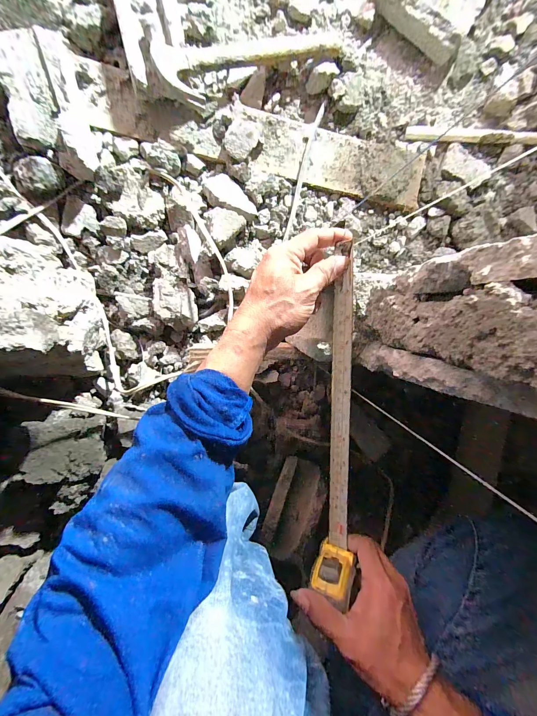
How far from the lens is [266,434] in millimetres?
578

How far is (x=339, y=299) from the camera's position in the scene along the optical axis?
0.296m

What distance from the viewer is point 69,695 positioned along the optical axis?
14.3cm

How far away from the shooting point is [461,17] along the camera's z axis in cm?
52.2

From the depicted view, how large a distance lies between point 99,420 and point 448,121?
2.809ft

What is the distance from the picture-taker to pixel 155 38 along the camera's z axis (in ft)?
1.492

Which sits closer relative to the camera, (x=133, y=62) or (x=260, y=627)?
(x=260, y=627)

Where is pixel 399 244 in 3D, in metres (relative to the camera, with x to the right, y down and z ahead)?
(0.265, -0.231, 0.603)

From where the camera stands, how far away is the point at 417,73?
57.6 cm

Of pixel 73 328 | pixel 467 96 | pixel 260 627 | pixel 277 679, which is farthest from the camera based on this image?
pixel 467 96

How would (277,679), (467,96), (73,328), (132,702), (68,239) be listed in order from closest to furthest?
(132,702) → (277,679) → (73,328) → (68,239) → (467,96)

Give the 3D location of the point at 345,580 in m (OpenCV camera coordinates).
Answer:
(0.076, 0.220, 0.293)

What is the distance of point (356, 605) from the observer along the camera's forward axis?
27.7 cm

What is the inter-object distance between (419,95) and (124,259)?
0.649 meters

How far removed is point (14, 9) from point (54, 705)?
0.790 metres

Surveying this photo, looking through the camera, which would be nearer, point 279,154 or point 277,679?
point 277,679

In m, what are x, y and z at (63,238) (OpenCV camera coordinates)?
(-0.352, -0.205, 0.510)

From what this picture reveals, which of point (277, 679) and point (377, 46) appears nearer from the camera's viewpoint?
point (277, 679)

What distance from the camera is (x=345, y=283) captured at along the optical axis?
29.1cm

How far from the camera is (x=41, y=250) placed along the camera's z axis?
485mm

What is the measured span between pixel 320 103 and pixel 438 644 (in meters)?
0.829

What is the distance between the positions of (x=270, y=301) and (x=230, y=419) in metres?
0.103

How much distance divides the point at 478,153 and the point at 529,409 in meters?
0.687
